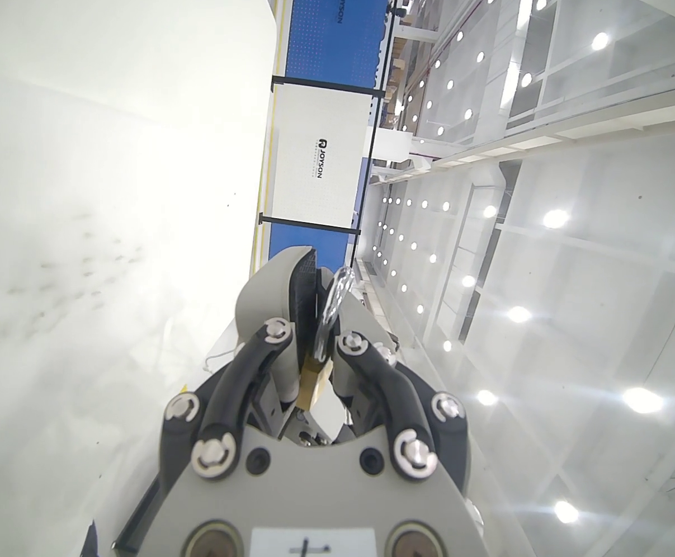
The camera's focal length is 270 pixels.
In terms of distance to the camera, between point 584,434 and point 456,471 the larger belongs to point 584,434.
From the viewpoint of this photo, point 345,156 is 2680mm away.
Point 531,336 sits 4061mm from the camera.
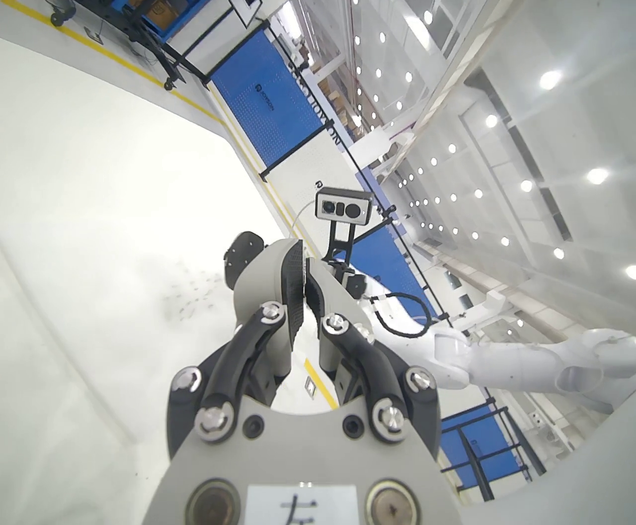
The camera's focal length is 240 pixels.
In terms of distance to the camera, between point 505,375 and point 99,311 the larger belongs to point 505,375.
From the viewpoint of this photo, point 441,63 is 3783mm away.
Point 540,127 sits 3233mm from the camera.
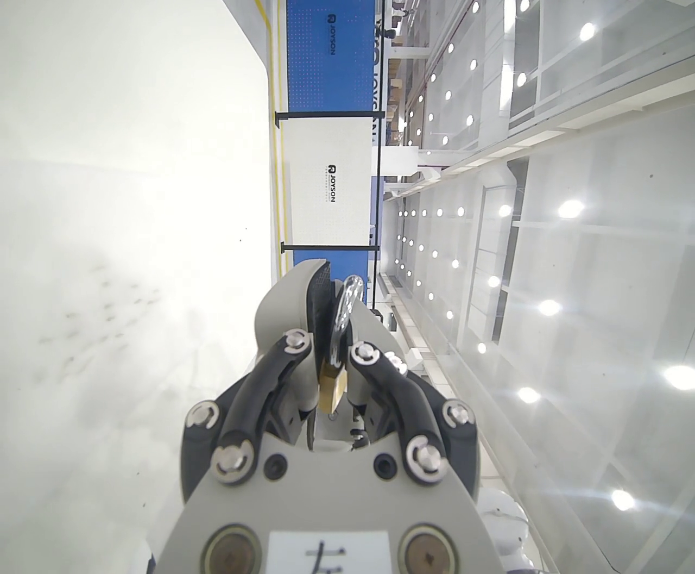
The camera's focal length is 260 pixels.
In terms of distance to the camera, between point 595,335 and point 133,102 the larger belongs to point 595,335.
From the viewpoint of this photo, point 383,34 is 2338mm away.
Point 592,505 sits 3130mm from the camera.
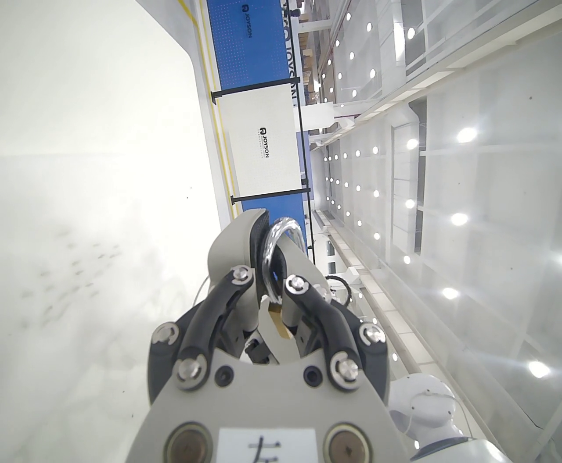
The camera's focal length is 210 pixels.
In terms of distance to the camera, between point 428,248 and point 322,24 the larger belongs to point 322,24.
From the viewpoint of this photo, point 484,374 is 3494mm away.
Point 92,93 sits 221mm from the camera.
